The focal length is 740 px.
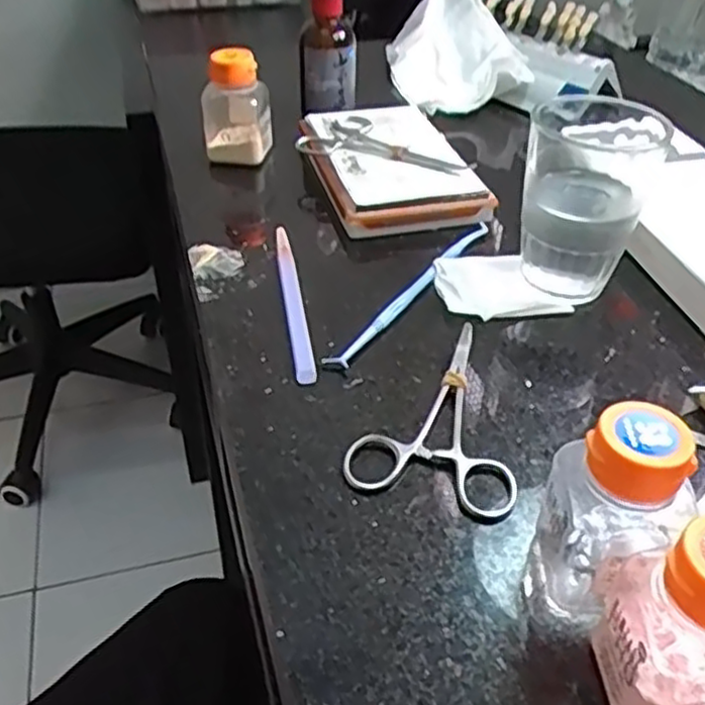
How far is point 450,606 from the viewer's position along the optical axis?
0.26 meters

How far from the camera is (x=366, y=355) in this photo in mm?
372

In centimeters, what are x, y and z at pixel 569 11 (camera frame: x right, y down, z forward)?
(17.9, -28.2, 61.4)

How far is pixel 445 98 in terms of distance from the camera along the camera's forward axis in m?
0.60

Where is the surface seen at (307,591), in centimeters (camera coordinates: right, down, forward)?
(-1.6, 8.6, 26.6)

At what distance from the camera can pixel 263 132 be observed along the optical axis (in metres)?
0.53

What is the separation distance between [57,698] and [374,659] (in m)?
0.39

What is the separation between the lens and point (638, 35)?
2.632 ft

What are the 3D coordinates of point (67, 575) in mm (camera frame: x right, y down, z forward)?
(-456, 356, 1186)

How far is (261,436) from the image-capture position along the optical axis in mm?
323

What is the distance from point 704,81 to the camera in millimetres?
726

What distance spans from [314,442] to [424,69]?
446mm

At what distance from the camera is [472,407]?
33.7cm

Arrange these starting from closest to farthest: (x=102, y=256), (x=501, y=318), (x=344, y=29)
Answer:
1. (x=501, y=318)
2. (x=344, y=29)
3. (x=102, y=256)

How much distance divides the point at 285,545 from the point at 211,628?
336mm

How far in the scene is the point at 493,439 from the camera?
324mm

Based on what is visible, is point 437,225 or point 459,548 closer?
point 459,548

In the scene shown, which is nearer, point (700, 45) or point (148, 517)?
point (700, 45)

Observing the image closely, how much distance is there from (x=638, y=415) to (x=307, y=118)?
1.285ft

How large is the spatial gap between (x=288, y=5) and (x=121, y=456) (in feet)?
2.75

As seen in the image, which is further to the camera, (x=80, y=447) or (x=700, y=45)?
(x=80, y=447)

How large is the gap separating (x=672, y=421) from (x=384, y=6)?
3.145 ft

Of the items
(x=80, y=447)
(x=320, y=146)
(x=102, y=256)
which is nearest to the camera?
(x=320, y=146)
